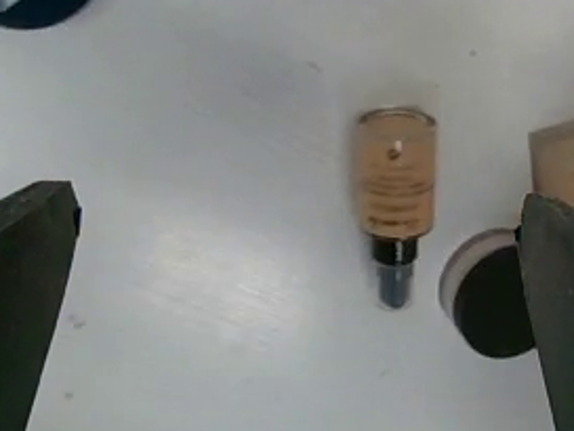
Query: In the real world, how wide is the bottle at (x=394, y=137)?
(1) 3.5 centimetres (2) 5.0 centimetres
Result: 1
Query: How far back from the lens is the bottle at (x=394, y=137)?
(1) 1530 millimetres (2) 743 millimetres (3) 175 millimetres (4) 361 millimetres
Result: 4
